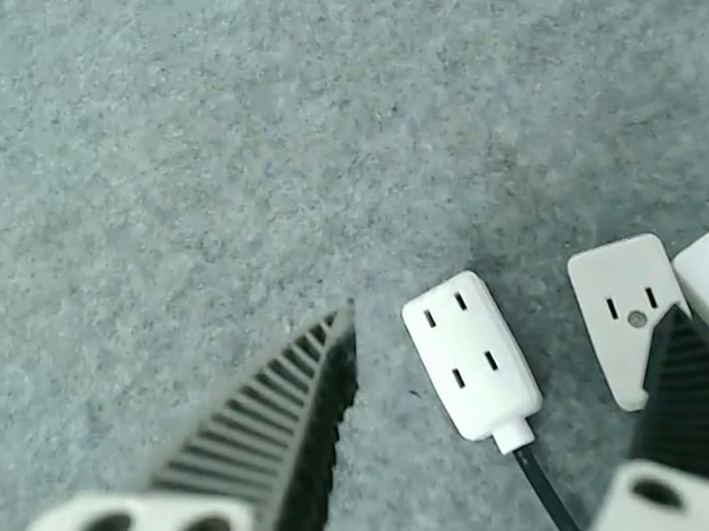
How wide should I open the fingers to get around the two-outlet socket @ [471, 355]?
~0.029 m

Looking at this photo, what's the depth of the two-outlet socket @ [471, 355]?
~0.182 m

